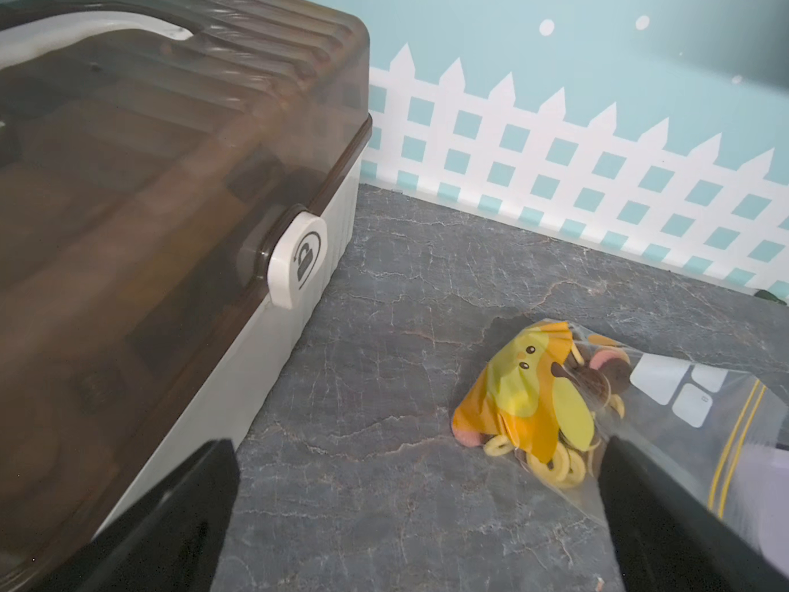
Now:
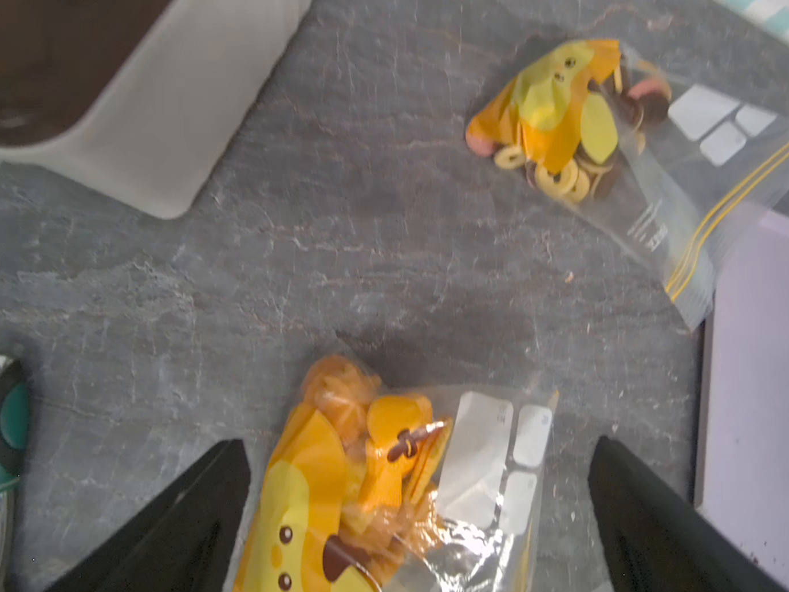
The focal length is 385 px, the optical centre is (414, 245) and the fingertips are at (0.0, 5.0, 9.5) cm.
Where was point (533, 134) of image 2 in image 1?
[514, 422]
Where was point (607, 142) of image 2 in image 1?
[584, 427]
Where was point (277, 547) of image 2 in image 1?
out of view
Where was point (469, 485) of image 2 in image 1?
out of view
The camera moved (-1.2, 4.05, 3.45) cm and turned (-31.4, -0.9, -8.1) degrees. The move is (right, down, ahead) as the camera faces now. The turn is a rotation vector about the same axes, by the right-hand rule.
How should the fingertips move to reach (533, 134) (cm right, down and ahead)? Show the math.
Same point in image 1: (514, 422)
Lens distortion: small, but non-square pixels can throw off triangulation
Depth by eye ≈ 27.6 cm
Right of the camera ≈ 8.5 cm
Down from the camera ≈ -7.5 cm
From the fingertips = (right, down, depth) - fingertips = (8.5, -7.5, 27.6) - (0.0, 5.0, 9.5) = (8.5, -12.5, 18.1) cm
Between the fingers? no
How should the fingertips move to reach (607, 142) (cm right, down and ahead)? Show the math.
Same point in image 1: (584, 427)
Lens distortion: small, but non-square pixels can throw off triangulation
Depth by eye ≈ 25.1 cm
Right of the camera ≈ 12.5 cm
Down from the camera ≈ -6.3 cm
From the fingertips = (right, down, depth) - fingertips = (12.5, -6.3, 25.1) - (0.0, 5.0, 9.5) = (12.5, -11.3, 15.6) cm
Between the fingers? no
